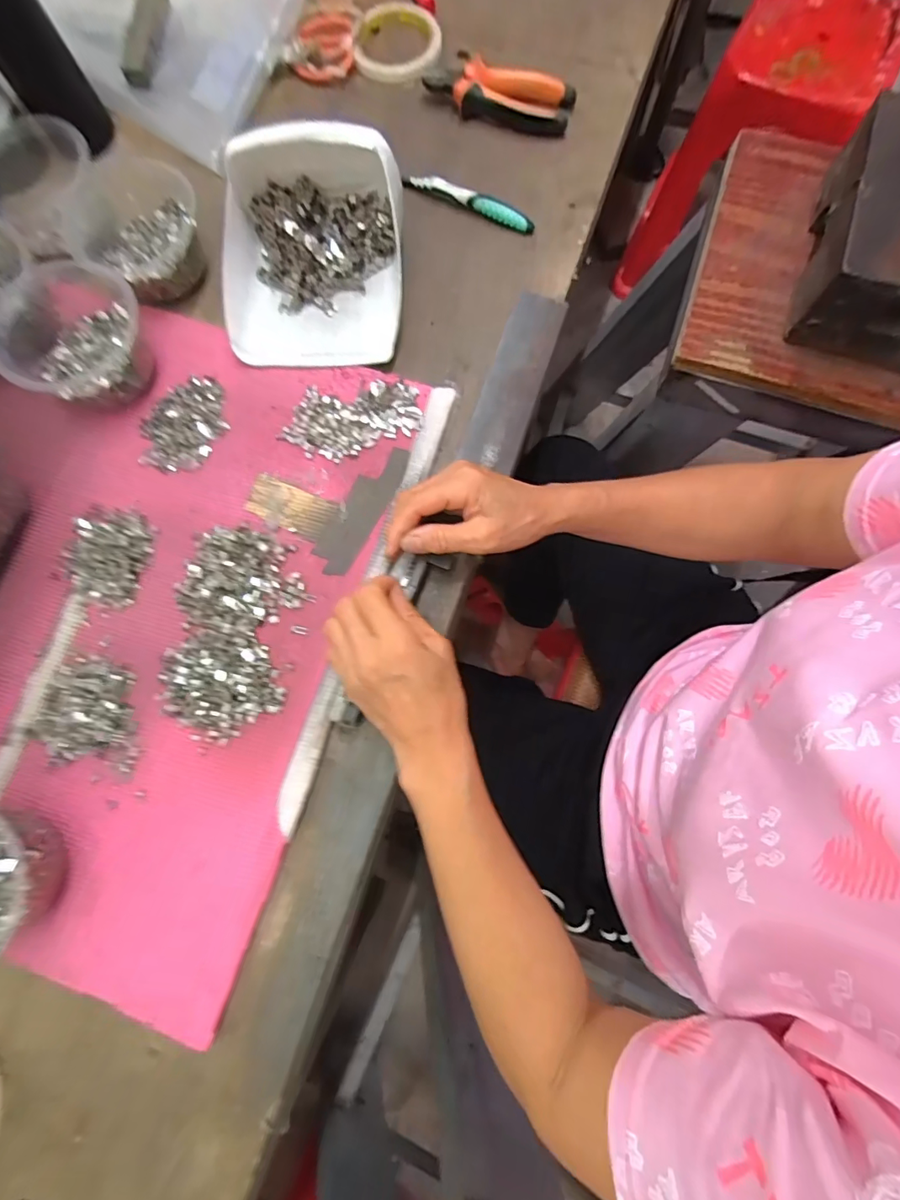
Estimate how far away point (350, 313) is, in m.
0.380
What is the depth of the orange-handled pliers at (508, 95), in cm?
49.1
